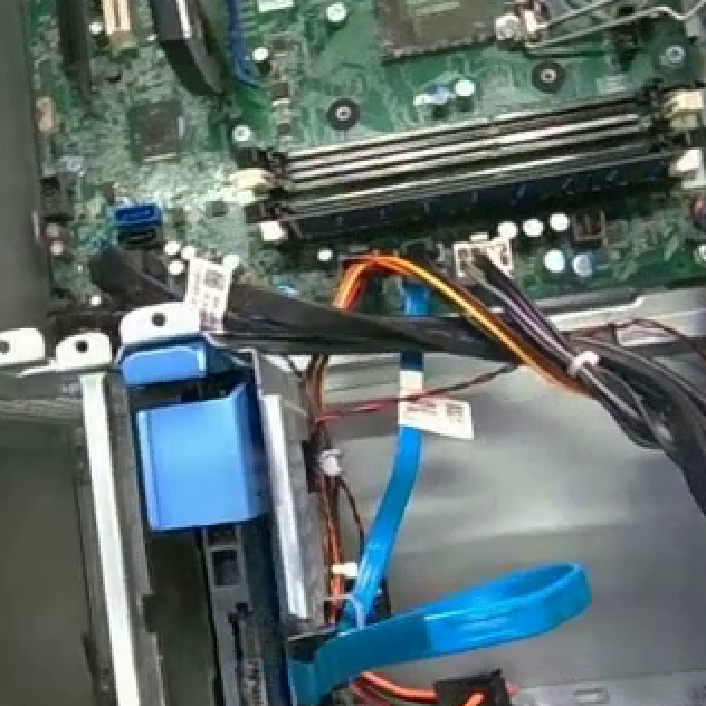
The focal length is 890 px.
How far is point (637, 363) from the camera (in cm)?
26.0
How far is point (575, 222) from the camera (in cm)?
31.1
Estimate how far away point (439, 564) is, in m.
0.338
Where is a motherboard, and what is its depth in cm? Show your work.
Position in the image: (302, 65)
Edge pixels: (34, 86), (695, 86)
Span in pixels = 695 - 34 = 661 px
True span ≈ 24.8 cm
Depth = focal length * true span / span in pixels = 890 * 24.8 / 661 = 33.4 cm
